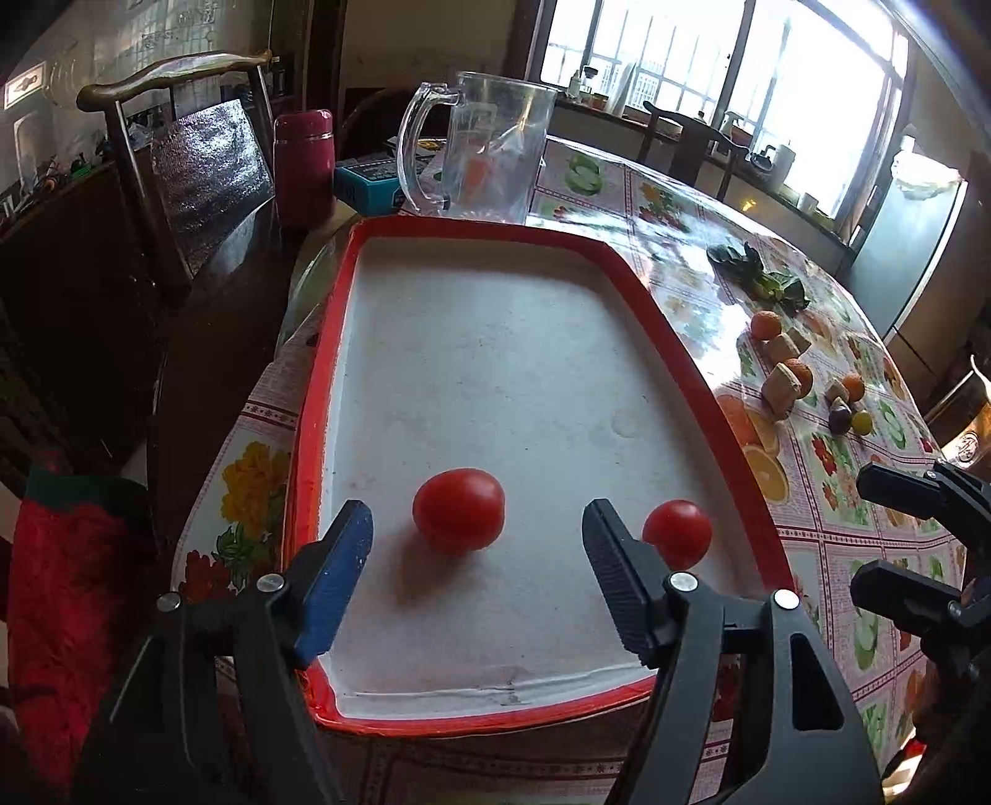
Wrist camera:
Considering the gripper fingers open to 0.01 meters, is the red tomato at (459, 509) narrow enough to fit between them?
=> Nope
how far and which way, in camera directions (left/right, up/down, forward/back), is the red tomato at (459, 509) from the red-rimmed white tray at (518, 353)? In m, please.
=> 0.031 meters to the left; 0.068 meters down; 0.093 meters back
